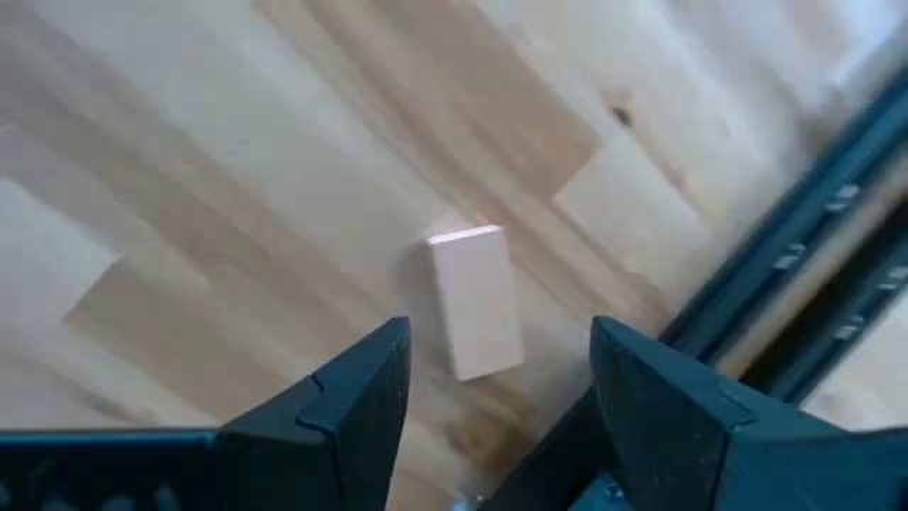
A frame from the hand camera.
Would you mind estimating how wide the wood bar at (480, 305) is? No need to be exact.

3 cm

